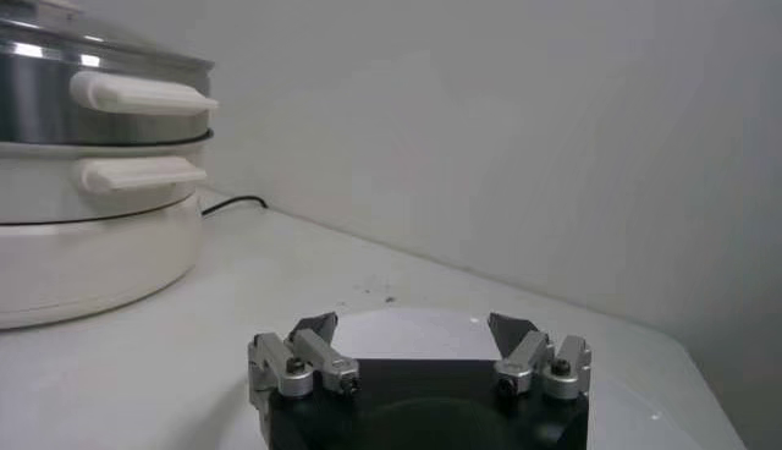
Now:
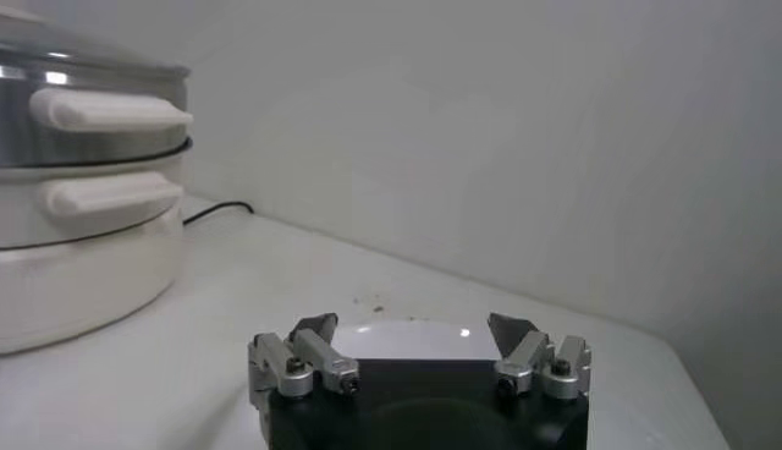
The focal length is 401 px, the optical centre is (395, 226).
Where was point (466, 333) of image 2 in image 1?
[475, 321]
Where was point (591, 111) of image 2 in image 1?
[602, 110]
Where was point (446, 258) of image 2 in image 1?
[456, 254]
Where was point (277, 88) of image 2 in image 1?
[294, 86]
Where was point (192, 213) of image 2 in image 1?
[208, 205]
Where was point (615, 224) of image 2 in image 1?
[624, 222]
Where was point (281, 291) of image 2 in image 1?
[294, 280]
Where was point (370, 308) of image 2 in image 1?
[379, 298]
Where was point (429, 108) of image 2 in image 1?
[442, 105]
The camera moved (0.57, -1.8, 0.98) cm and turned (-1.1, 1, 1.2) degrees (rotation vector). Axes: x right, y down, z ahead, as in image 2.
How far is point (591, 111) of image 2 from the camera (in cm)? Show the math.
In image 1: (602, 110)
Lens distortion: small
Without the rotation = (602, 110) rotated by (1.1, -1, -1.2) degrees = (592, 98)
Parallax in y = 98 − 111 = -13 px
Pixels from centre = 98 − 226 = -128 px
Depth = (focal length × move down − pixels from centre × move ahead) / parallax = (401 × (-1.8) − (-128) × 0.98) / (-13) = (-721.8 − (-125.44)) / (-13) = -596.36 / (-13) = 45.9 cm
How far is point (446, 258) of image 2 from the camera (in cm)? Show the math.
In image 1: (456, 254)
Lens distortion: small
Without the rotation = (456, 254) rotated by (1.1, -1, -1.2) degrees = (449, 245)
Parallax in y = 245 − 258 = -13 px
Pixels from centre = 245 − 226 = 19 px
Depth = (focal length × move down − pixels from centre × move ahead) / parallax = (401 × (-1.8) − 19 × 0.98) / (-13) = (-721.8 − 18.62) / (-13) = -740.42 / (-13) = 57.0 cm
